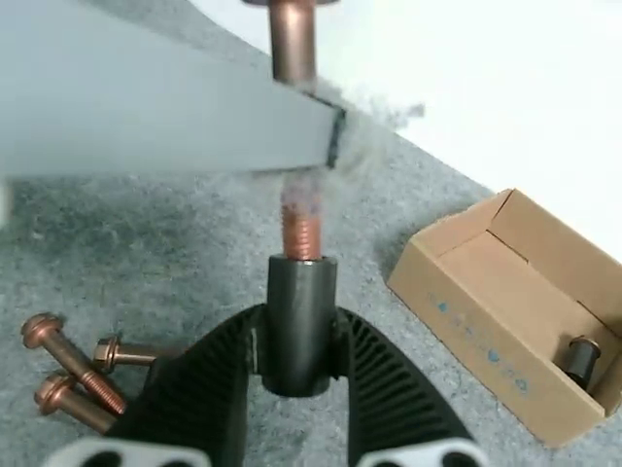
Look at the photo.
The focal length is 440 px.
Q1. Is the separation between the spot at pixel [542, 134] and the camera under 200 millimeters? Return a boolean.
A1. False

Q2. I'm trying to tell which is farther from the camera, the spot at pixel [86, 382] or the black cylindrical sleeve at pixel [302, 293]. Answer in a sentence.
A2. Ranking the spot at pixel [86, 382] and the black cylindrical sleeve at pixel [302, 293] by depth, the farther comes out as the spot at pixel [86, 382].

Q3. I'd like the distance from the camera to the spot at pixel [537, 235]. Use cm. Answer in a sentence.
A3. The spot at pixel [537, 235] appears at a camera distance of 38.6 centimeters.

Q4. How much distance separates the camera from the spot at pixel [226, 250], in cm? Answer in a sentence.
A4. In this image, the depth of the spot at pixel [226, 250] is roughly 32.2 centimeters.

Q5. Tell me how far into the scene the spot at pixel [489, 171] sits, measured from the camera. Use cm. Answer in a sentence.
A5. From where the picture was taken, the spot at pixel [489, 171] is about 47.3 centimeters away.

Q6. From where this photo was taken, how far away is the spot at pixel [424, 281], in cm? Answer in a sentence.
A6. The spot at pixel [424, 281] has a depth from the camera of 30.4 centimeters.

